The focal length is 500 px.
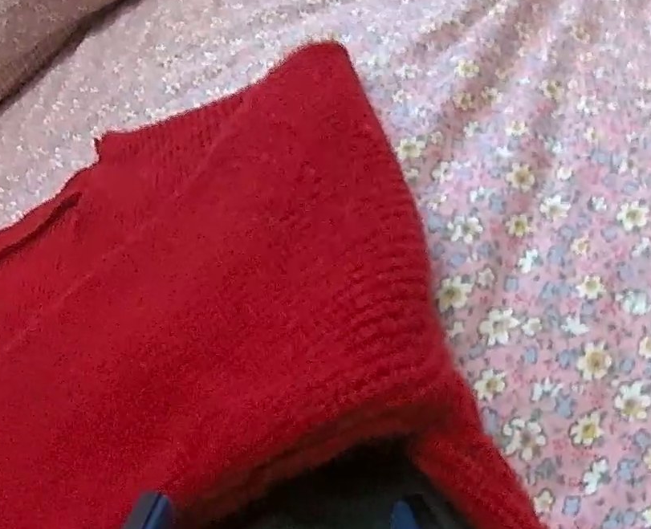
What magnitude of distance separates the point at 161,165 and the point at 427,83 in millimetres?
128

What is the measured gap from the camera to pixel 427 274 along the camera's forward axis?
0.419ft

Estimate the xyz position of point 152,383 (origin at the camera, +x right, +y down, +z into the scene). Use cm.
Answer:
(-5.2, 3.4, 13.8)

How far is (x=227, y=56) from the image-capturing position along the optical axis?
30.2 cm

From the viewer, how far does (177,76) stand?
0.314 meters

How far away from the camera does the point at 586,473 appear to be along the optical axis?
0.355 feet

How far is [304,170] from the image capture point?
15.5 centimetres

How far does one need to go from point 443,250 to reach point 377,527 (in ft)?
0.291

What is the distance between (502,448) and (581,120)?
0.128m

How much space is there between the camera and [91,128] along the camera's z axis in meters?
0.331

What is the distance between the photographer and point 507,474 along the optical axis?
0.104 meters

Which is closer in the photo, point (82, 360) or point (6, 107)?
point (82, 360)

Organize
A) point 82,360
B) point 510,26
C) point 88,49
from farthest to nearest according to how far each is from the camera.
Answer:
point 88,49
point 510,26
point 82,360

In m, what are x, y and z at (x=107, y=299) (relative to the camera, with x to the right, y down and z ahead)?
(-0.081, 0.011, 0.173)

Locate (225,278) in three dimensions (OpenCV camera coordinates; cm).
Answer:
(-3.0, 0.4, 14.6)

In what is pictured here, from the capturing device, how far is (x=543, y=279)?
0.463 ft

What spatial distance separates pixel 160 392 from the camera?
0.135 metres

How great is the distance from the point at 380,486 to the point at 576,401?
0.196 feet

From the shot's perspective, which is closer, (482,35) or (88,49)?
(482,35)

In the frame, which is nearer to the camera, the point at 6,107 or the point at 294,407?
the point at 294,407

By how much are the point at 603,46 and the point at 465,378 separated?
0.566 ft

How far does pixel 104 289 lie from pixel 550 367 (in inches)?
6.22

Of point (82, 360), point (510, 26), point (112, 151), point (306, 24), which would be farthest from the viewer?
point (306, 24)
